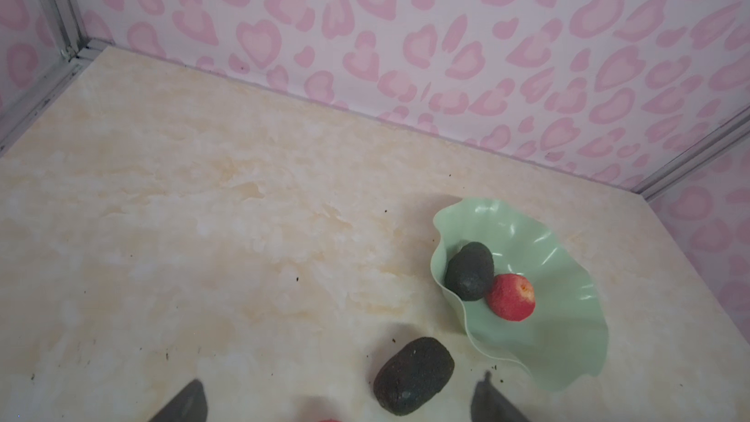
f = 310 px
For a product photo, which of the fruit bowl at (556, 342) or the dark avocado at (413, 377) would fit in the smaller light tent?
the dark avocado

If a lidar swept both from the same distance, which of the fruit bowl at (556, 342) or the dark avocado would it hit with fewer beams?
the dark avocado

